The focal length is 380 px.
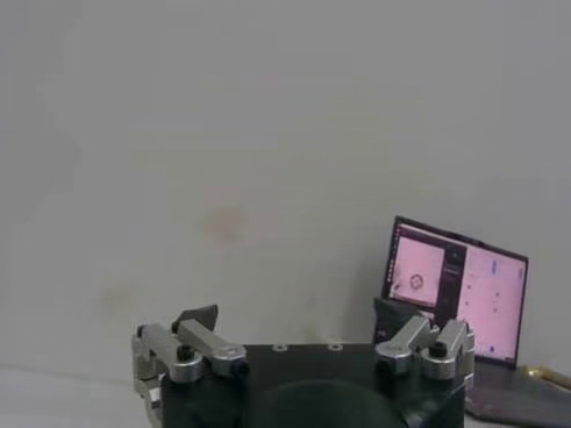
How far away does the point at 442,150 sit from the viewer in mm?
865

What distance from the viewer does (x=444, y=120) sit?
2.845 feet

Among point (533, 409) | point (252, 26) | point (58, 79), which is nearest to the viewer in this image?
point (533, 409)

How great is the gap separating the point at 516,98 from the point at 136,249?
0.926 m

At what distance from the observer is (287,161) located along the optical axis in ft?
2.485

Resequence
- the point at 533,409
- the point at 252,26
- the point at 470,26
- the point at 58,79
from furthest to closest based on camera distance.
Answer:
the point at 470,26, the point at 252,26, the point at 58,79, the point at 533,409

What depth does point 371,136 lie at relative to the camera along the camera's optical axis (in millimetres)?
813

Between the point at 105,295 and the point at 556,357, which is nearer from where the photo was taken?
the point at 105,295

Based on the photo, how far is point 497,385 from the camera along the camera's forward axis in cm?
62.5

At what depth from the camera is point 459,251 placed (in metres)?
0.791

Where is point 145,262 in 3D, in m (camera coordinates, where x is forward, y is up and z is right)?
(0.677, -0.086, -0.249)

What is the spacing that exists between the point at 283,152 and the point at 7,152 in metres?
0.473

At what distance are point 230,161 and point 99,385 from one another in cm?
44.6

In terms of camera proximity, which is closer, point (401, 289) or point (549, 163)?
point (401, 289)

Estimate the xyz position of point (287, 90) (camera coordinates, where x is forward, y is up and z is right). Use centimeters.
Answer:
(76.0, 24.4, 0.4)

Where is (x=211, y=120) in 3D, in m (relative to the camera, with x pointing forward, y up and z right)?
(0.716, 0.174, -0.139)

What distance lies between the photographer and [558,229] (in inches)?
38.02

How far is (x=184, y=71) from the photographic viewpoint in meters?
0.703

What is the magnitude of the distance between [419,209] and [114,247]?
2.047 ft

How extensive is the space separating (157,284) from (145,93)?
0.342 metres

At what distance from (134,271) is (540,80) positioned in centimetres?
103.2

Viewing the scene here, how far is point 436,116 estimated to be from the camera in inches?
33.90

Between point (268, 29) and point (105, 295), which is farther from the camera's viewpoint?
point (268, 29)
